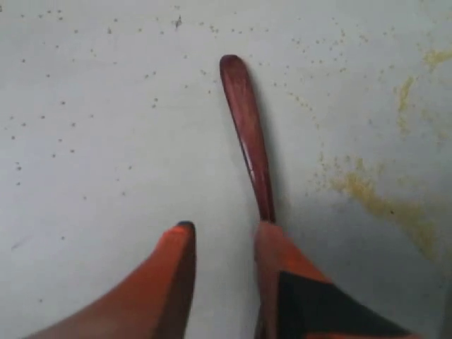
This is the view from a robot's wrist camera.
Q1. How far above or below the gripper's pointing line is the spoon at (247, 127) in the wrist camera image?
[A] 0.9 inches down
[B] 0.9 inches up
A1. [B] 0.9 inches up

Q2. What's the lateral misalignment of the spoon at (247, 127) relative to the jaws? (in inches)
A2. 0.4 inches to the right.

